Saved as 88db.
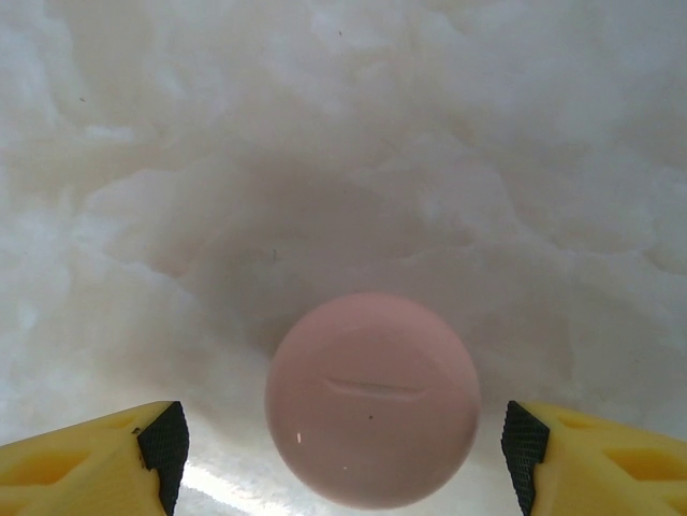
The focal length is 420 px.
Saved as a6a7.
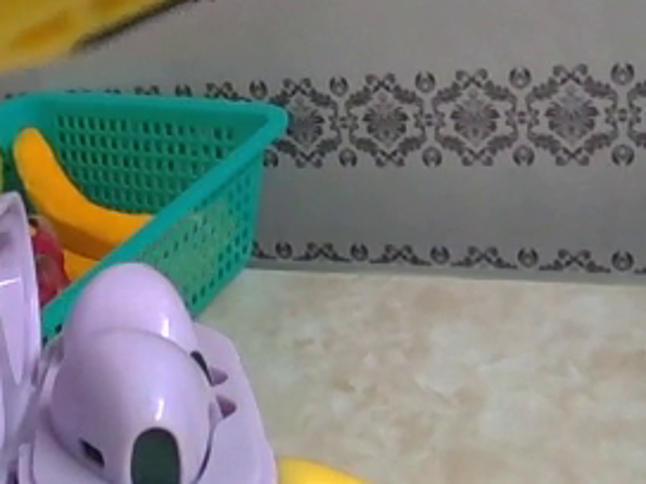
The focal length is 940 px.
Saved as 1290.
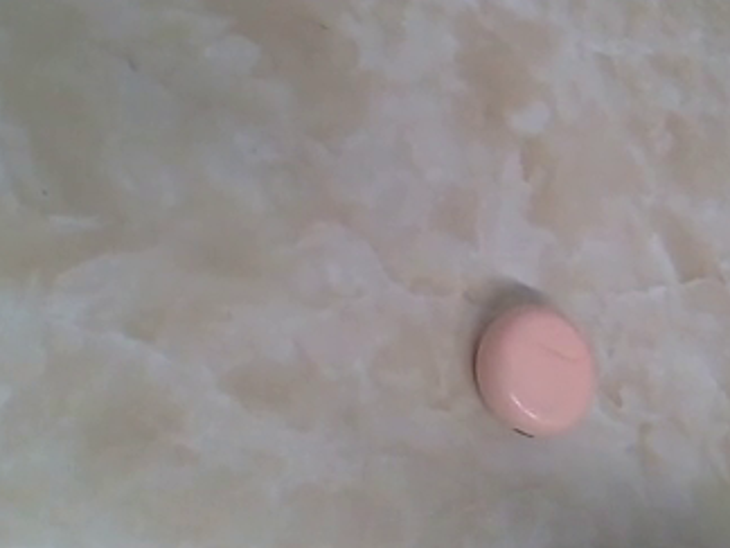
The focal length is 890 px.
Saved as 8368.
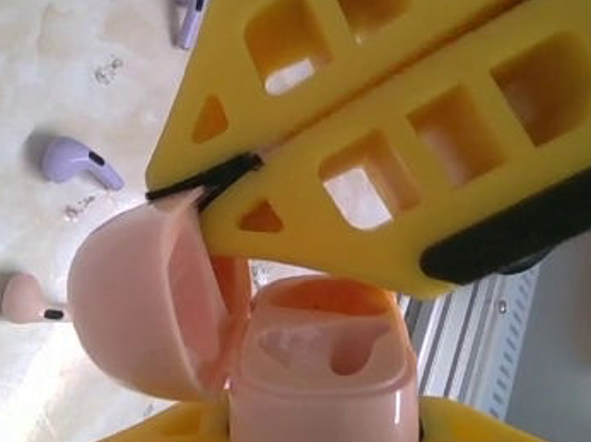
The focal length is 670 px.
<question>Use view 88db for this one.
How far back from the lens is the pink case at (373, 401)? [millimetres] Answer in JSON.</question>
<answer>{"answer_mm": 91}</answer>
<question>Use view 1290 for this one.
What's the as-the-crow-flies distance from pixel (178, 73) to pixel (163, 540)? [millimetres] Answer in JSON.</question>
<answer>{"answer_mm": 152}</answer>
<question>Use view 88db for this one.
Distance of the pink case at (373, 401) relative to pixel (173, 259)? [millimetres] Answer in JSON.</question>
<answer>{"answer_mm": 65}</answer>
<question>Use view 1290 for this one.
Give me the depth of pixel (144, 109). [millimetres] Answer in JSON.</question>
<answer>{"answer_mm": 297}</answer>
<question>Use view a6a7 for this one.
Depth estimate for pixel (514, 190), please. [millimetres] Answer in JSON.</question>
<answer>{"answer_mm": 670}</answer>
